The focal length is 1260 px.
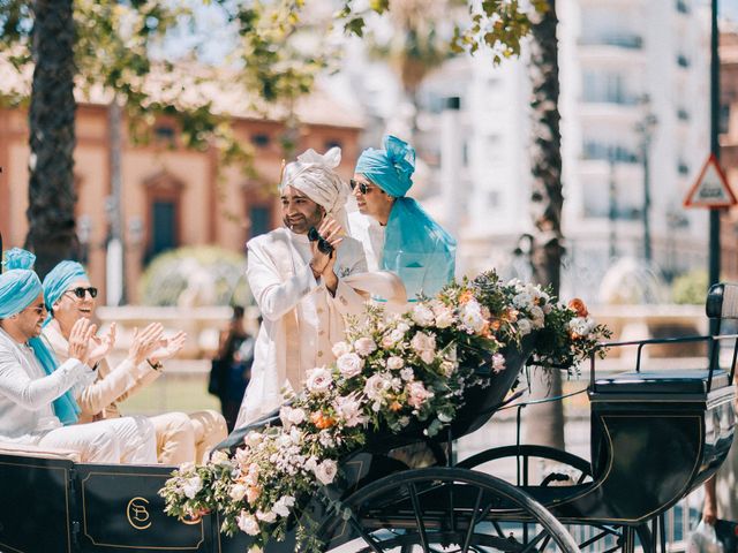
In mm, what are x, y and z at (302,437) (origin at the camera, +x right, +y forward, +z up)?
(-254, 4852, -617)

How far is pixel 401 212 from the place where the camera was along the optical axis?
18.8ft

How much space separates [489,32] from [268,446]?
493 centimetres

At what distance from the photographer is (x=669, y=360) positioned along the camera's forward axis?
22.3 meters

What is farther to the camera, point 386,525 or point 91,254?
point 91,254

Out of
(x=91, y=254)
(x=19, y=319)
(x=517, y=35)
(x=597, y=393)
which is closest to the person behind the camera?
(x=597, y=393)

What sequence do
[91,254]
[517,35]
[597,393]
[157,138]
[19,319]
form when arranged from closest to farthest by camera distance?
[597,393] < [19,319] < [517,35] < [157,138] < [91,254]

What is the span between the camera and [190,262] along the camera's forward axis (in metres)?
47.4

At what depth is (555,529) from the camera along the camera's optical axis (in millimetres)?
4473

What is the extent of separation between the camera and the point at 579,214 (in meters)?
58.6

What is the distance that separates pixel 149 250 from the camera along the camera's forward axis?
192 ft

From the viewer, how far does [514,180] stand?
5881cm

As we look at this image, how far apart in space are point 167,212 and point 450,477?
184 ft

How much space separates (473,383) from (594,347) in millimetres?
709

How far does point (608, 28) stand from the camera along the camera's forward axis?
60031mm

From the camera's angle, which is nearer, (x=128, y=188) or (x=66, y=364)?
(x=66, y=364)

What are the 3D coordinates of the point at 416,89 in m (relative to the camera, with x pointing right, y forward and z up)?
(1.92, 50.72, 7.52)

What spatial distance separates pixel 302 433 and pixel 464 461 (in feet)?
4.35

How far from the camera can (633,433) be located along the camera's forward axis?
4.75 metres

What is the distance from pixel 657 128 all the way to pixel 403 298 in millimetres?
55605

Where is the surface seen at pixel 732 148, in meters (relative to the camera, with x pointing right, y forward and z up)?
(18.45, 64.12, 6.52)

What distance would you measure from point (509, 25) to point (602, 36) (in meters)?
52.6

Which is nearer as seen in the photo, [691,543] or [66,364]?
[66,364]
